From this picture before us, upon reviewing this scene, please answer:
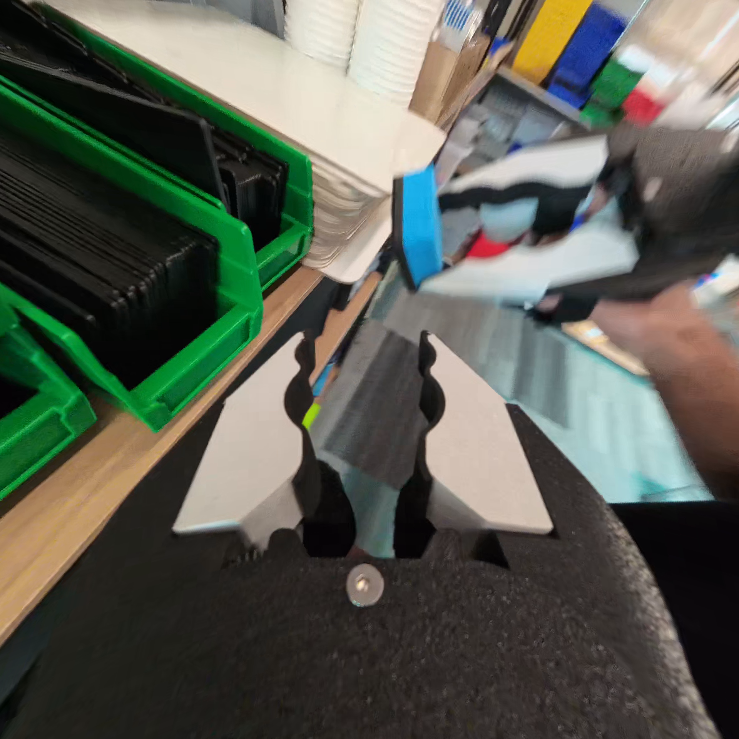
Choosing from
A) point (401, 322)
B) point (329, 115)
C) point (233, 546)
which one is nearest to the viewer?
point (233, 546)

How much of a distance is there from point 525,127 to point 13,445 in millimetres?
3038

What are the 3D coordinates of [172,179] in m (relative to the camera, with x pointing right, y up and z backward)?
(-0.112, 0.108, -0.177)

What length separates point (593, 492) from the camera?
2.70 inches

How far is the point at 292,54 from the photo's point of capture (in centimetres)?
37.0

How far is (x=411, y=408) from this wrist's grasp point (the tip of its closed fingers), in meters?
1.597

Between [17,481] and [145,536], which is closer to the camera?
[145,536]

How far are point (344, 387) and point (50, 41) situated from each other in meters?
1.463

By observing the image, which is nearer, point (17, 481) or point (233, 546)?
point (233, 546)

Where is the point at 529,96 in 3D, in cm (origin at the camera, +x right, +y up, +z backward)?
(88.5, 151.3, -172.0)

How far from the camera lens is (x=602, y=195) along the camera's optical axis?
7.13 inches

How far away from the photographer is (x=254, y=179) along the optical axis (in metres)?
0.227

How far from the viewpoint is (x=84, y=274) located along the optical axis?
0.464 feet

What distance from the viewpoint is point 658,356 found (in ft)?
0.787

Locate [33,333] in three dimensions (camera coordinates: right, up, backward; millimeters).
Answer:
(-133, 14, -123)

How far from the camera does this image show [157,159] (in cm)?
18.1

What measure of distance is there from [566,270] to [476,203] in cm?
7.0

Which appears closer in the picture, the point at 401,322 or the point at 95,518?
the point at 95,518

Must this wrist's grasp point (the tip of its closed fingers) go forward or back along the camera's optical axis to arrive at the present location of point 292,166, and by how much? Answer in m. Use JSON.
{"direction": "forward", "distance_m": 0.094}

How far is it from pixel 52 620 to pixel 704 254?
37.2 cm

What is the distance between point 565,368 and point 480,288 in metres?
2.683

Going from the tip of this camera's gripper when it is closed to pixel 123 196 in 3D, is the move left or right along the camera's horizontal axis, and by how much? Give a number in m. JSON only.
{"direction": "left", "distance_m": 0.140}

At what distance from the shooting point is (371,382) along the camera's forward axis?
1724 millimetres

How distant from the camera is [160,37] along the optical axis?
0.881 feet

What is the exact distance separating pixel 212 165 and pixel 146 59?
0.168 metres

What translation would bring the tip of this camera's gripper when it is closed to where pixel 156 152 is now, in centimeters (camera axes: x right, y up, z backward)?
(-12.2, 10.9, -2.5)

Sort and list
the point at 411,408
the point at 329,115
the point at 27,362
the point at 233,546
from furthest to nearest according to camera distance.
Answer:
1. the point at 411,408
2. the point at 329,115
3. the point at 27,362
4. the point at 233,546
